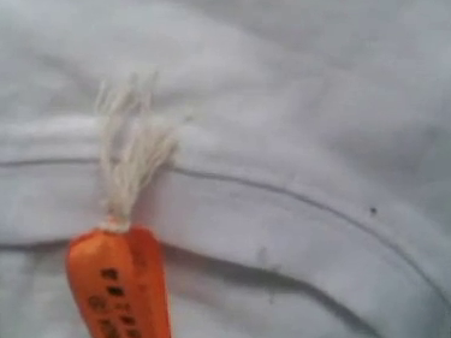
For the fingertips to be even with the T-shirt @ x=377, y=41, the arm must advance 2 cm.
The arm's lateral step to align the jaws with the orange tag is 2 cm to the left.
The TCP, moving up or down in the tool frame to center on the orange tag, needs to go 1 cm up.
Getting the TCP in line with the T-shirt takes 3 cm to the right and 5 cm up.
